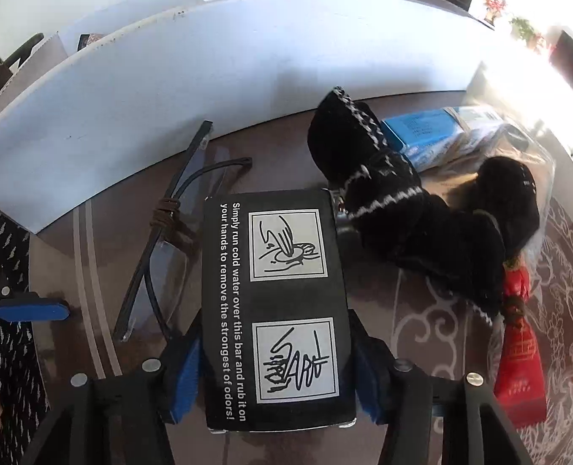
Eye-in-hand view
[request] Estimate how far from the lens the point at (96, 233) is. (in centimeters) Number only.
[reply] 14.2
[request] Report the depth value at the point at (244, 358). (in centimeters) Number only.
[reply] 8.7
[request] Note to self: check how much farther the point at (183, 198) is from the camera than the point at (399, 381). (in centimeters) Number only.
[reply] 8.6
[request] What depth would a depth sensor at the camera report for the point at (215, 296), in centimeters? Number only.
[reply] 9.6
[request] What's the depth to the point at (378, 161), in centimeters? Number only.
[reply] 10.2
